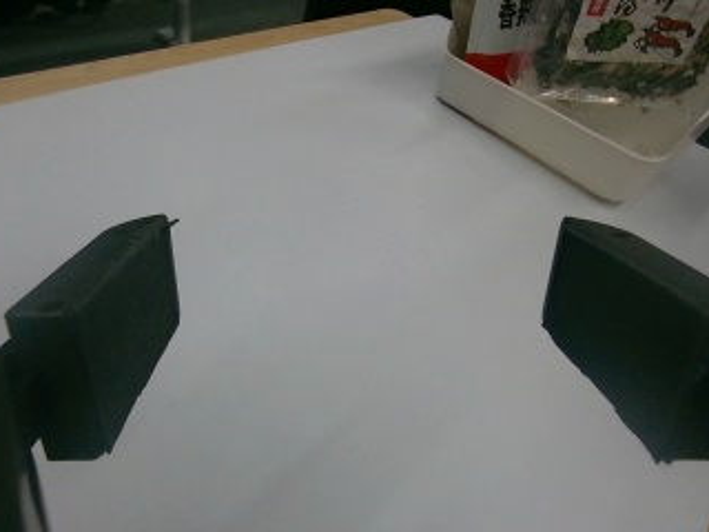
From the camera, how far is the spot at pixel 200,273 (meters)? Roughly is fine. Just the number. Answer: 0.28
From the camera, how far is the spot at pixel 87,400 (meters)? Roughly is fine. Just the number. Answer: 0.06
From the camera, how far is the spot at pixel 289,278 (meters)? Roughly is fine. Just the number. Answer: 0.29
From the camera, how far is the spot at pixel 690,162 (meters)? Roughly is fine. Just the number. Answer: 0.52
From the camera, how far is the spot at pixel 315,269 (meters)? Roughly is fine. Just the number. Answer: 0.30
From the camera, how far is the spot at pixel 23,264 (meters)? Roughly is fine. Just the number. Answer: 0.25
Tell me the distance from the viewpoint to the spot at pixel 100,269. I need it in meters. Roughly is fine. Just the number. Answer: 0.07
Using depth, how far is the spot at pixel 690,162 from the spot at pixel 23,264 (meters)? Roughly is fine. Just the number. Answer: 0.60
